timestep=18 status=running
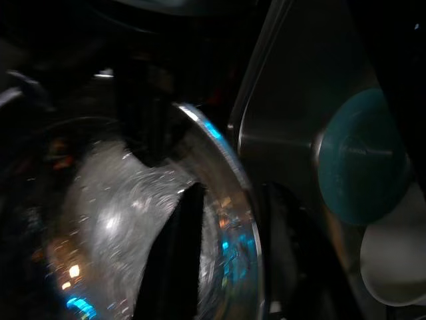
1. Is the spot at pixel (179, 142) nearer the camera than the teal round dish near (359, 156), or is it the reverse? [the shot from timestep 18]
the spot at pixel (179, 142)
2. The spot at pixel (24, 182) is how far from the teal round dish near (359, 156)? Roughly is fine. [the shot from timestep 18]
45 cm
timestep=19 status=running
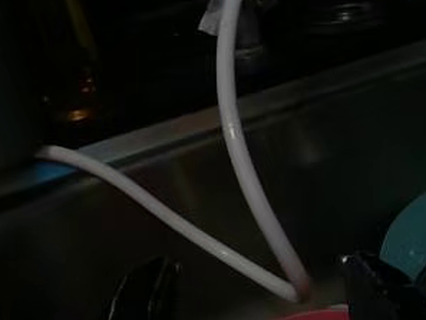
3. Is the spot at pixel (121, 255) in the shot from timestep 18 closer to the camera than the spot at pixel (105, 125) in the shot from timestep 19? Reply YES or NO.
YES
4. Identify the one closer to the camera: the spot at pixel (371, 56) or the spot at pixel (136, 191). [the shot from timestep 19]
the spot at pixel (136, 191)
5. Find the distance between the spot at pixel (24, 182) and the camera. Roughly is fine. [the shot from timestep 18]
15 cm
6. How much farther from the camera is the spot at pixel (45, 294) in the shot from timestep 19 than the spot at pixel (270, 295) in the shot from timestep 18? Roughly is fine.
30 cm
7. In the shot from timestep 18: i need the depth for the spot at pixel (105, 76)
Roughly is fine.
11 cm
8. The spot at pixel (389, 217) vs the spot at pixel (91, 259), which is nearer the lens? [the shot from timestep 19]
the spot at pixel (91, 259)
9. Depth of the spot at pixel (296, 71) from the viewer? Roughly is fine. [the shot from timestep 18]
41 cm
